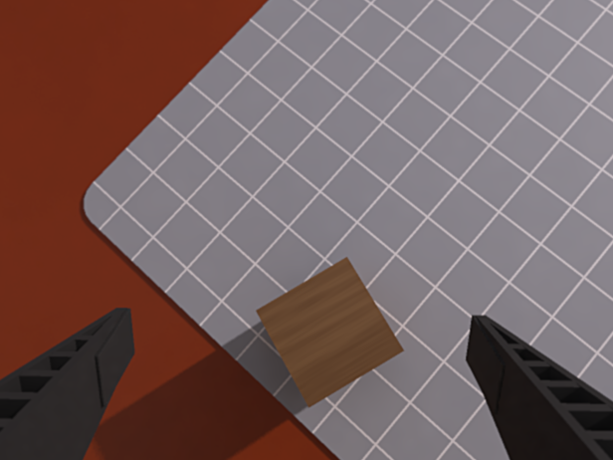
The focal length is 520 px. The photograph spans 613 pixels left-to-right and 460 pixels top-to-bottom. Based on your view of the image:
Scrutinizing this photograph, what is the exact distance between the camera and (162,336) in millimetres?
192

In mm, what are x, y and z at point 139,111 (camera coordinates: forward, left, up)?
(212, 68, 48)

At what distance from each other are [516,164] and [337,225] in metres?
0.070

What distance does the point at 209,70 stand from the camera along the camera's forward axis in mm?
212

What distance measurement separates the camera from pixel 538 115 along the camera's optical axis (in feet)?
0.650

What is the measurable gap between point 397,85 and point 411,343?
9.9 cm

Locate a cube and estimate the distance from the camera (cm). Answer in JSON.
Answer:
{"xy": [328, 332], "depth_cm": 15.6}

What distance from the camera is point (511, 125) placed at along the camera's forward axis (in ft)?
0.650

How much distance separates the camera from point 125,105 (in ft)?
0.697

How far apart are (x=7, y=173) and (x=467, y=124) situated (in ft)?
0.601

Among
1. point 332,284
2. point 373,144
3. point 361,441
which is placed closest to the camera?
point 332,284

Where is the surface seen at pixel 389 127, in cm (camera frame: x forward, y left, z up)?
(20.1, -3.2, 3.9)

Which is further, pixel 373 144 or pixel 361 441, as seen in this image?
pixel 373 144

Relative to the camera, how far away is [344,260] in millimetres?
160

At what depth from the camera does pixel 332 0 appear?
0.214 metres

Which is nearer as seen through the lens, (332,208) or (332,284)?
(332,284)

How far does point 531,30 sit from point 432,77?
0.143 feet

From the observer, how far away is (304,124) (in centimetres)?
20.4
